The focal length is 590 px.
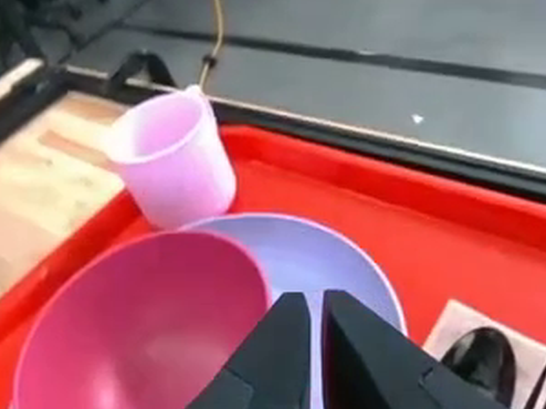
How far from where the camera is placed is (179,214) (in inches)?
18.30

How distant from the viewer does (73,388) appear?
1.096ft

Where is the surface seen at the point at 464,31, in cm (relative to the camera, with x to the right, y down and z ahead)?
(73.5, -66.3, 230.6)

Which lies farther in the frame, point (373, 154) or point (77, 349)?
point (373, 154)

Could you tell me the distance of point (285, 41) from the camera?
2.677m

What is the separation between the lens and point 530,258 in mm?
382

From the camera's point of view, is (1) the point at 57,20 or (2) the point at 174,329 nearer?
(2) the point at 174,329

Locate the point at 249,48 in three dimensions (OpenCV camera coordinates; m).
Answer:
(-0.112, -0.719, 2.740)

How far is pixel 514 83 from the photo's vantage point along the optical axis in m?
1.973

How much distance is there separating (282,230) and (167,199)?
0.097m

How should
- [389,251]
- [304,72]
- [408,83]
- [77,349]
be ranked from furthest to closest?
[304,72] → [408,83] → [389,251] → [77,349]

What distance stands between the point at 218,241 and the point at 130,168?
0.404 feet

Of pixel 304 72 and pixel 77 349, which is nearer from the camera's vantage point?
pixel 77 349

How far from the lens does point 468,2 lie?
8.087 ft

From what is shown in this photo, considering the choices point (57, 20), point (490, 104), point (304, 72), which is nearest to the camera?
point (490, 104)

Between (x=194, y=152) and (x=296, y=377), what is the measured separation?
0.379 meters

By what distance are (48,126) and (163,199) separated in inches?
13.54

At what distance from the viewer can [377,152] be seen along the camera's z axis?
0.479 meters

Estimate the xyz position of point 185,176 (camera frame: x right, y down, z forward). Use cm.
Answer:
(-6.6, -2.1, 44.4)

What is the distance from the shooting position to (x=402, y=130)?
6.423 feet

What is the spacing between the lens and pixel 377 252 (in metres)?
0.422

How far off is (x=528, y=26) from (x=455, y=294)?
2.128 metres

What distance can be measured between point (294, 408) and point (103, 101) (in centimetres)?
71.9
